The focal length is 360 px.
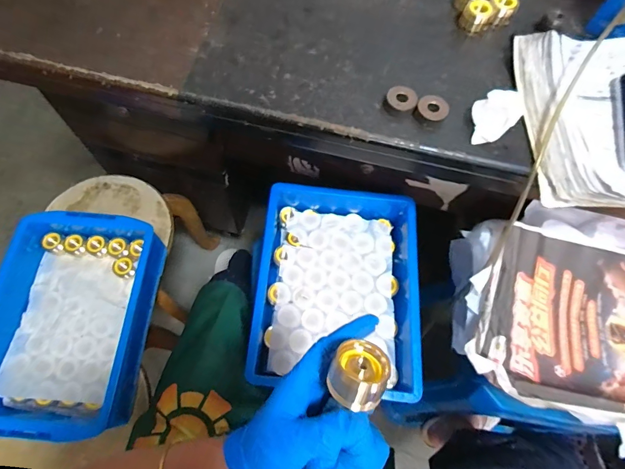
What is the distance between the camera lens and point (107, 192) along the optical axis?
752 mm

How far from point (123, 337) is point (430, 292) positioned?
708mm

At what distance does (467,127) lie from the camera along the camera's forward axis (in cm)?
47.6

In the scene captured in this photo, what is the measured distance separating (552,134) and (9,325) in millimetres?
866

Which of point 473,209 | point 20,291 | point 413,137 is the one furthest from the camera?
point 473,209

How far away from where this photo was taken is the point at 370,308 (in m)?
0.624

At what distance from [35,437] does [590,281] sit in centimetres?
86.9

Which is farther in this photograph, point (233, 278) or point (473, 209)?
point (473, 209)

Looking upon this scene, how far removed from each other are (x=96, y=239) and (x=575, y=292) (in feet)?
2.674

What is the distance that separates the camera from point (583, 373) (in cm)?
55.7

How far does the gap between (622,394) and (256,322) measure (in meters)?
0.542

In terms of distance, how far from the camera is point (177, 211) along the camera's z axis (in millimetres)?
842

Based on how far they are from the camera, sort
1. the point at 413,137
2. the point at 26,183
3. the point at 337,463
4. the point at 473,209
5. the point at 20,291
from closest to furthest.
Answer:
1. the point at 337,463
2. the point at 413,137
3. the point at 20,291
4. the point at 473,209
5. the point at 26,183

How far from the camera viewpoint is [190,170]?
34.73 inches

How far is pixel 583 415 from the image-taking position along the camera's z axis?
1.748 ft

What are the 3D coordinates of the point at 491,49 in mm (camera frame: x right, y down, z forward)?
(261, -274, 545)

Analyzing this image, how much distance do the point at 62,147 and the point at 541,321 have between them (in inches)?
56.60

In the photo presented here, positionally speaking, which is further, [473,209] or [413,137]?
[473,209]

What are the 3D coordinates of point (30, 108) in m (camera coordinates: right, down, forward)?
(-1.004, -0.447, 1.202)

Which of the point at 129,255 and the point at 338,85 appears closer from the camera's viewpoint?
the point at 338,85

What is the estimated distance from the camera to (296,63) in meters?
0.500

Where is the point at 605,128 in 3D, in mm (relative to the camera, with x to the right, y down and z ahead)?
(373, -136, 482)

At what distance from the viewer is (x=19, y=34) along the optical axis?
1.668 feet
